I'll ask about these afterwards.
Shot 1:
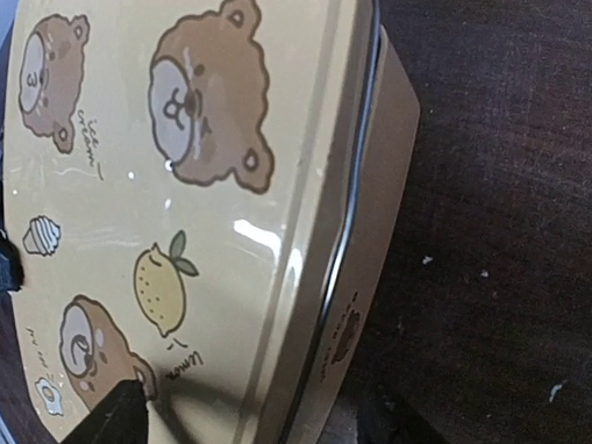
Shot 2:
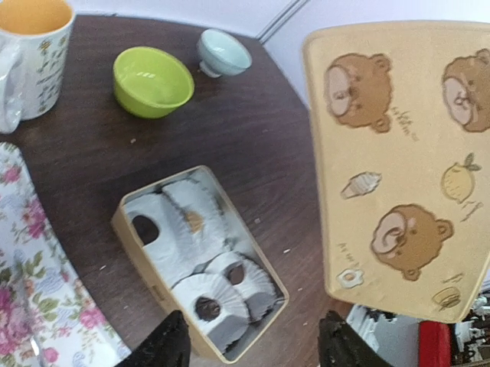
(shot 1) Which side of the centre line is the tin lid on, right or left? Left
